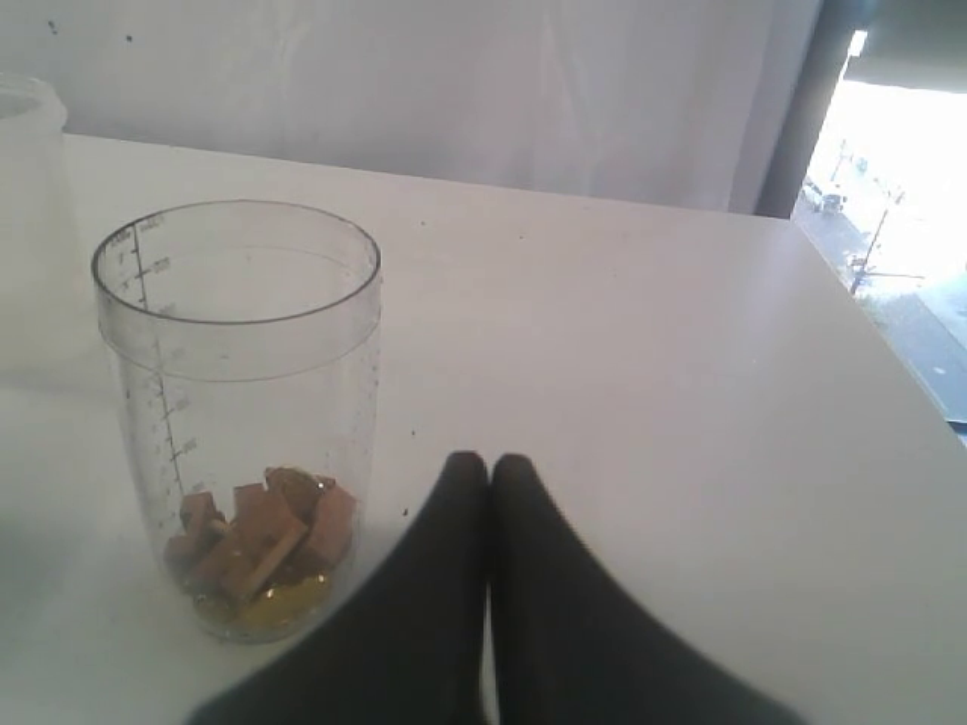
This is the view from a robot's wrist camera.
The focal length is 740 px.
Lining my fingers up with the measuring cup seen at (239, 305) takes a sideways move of 0.085 metres left.
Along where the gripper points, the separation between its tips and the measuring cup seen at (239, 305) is 0.150 metres.
